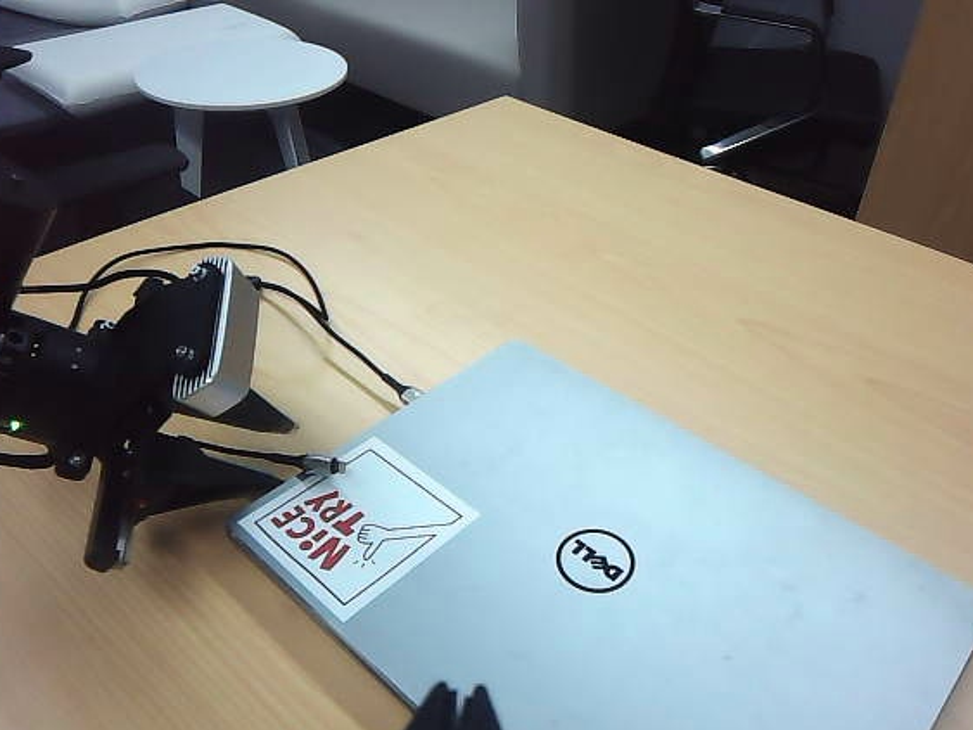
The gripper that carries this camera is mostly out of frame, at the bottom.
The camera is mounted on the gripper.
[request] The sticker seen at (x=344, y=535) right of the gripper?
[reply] no
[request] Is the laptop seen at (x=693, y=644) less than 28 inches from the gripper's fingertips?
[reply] yes
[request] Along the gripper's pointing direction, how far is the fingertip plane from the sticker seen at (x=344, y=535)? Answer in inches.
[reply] 9.9 inches
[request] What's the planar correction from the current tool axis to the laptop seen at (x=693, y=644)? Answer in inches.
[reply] right 3.1 inches, then down 7.9 inches
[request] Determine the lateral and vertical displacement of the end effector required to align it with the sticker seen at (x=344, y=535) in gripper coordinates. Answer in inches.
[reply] left 3.8 inches, then down 7.3 inches
